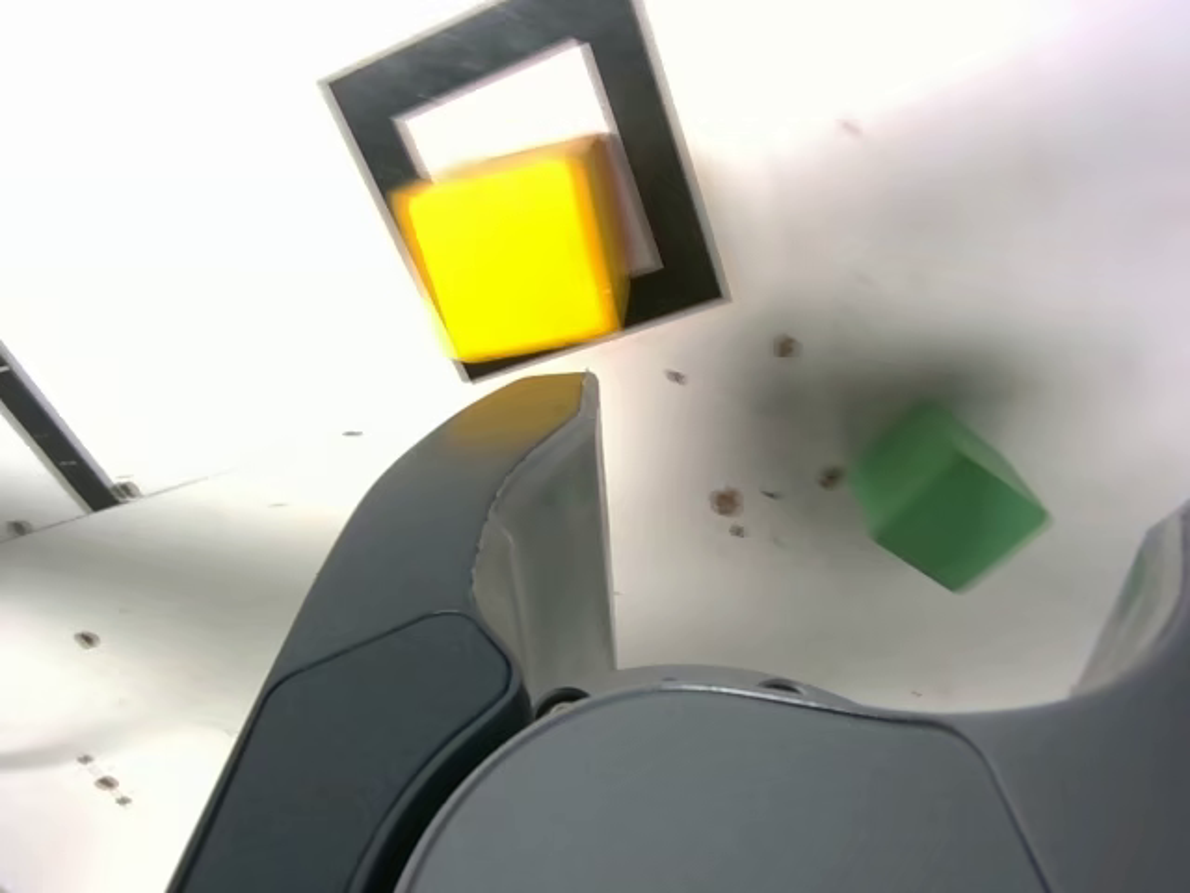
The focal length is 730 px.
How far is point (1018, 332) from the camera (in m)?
0.237
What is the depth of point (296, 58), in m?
0.218
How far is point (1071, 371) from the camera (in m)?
0.241
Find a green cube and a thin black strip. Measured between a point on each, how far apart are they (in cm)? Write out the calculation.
Green cube: at (949, 506), depth ≈ 22.5 cm
Thin black strip: at (51, 438), depth ≈ 29.7 cm
Gap in the image plane ≈ 33.5 cm
Depth gap = 29.7 − 22.5 = 7.2 cm
Total distance = √(gap in the image plane² + depth gap²) = √(33.5² + 7.2²) = 34.3 cm
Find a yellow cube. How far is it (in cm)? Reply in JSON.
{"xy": [514, 240], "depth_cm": 15.6}
